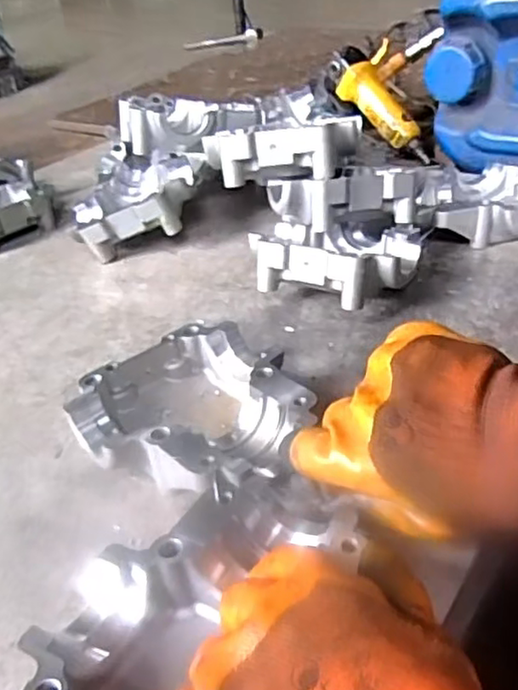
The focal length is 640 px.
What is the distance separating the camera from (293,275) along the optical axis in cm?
53.5

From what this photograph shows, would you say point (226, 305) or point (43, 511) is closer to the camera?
point (43, 511)

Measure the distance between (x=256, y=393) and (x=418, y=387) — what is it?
12.5cm

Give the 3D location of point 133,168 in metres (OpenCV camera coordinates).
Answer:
(-0.144, -0.201, 0.764)

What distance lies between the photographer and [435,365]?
297 millimetres

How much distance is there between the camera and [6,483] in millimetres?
409

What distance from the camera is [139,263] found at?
0.67 meters

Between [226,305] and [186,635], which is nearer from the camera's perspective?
[186,635]

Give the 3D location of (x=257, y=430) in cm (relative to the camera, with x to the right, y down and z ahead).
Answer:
(-0.1, 5.2, 38.6)

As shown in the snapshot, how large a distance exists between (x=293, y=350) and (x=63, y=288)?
26.3cm

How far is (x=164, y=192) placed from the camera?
0.65m

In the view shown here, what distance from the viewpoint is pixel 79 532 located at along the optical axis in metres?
0.37

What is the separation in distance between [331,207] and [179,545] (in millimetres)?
347

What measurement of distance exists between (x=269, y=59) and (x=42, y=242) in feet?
3.02

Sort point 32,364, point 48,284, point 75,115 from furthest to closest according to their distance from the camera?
point 75,115 > point 48,284 > point 32,364

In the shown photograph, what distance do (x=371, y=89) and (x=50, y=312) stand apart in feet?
1.79

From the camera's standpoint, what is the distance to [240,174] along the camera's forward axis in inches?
22.60

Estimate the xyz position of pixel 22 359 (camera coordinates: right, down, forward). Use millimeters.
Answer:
(-197, 13, 539)

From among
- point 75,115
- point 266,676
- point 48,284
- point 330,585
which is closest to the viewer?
point 266,676

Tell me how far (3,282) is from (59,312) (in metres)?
0.11

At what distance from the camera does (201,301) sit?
59.1cm

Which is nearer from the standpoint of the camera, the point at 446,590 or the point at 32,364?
the point at 446,590

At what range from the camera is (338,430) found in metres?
0.30
